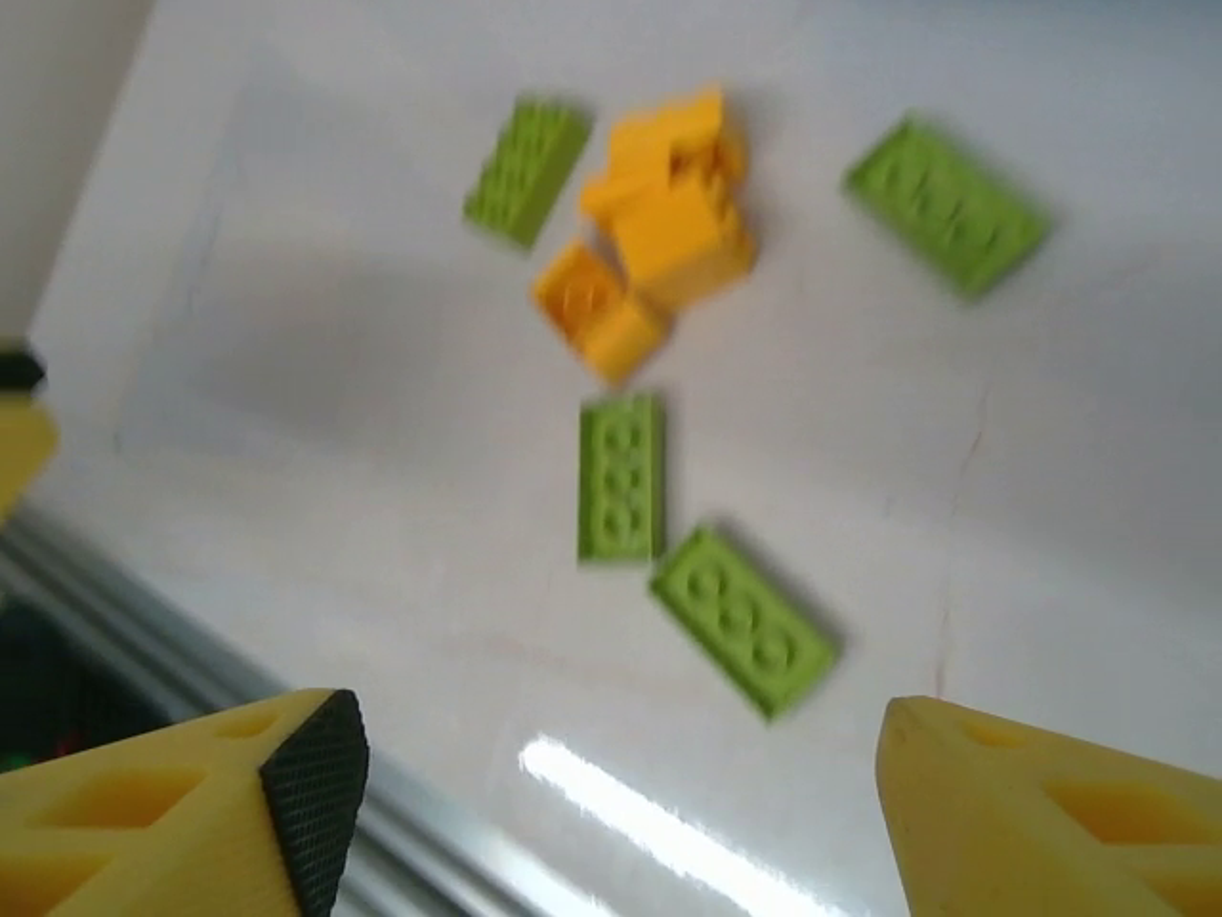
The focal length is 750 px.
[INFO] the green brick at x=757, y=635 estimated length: 0.064 m
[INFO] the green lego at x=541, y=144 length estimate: 0.064 m
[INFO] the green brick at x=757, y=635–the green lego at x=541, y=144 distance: 0.226 m
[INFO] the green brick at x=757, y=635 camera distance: 0.250 m
